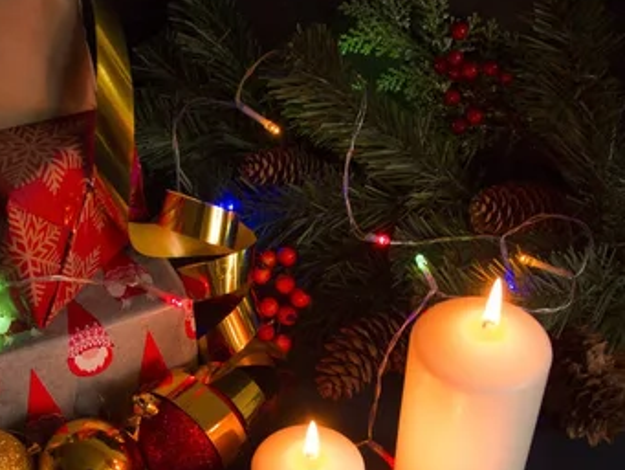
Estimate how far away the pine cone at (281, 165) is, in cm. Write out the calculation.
Edge pixels: (239, 166), (323, 163)
Physical span ≈ 8.6 cm
Apparent span = √((323 − 239)² + (166 − 163)²) = 84 px
Focal length ≈ 1040 px
Depth = focal length × physical span / apparent span = 1040 × 8.6 / 84 = 106.5 cm
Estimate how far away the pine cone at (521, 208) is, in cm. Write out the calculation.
Edge pixels: (470, 225), (558, 191)
Physical span ≈ 9.0 cm
Apparent span = √((558 − 470)² + (225 − 191)²) = 94 px
Depth = focal length × physical span / apparent span = 1040 × 9.0 / 94 = 99.6 cm
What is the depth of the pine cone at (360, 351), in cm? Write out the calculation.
Edge pixels: (315, 374), (402, 323)
Physical span ≈ 9.5 cm
Apparent span = √((402 − 315)² + (374 − 323)²) = 101 px
Depth = focal length × physical span / apparent span = 1040 × 9.5 / 101 = 97.8 cm
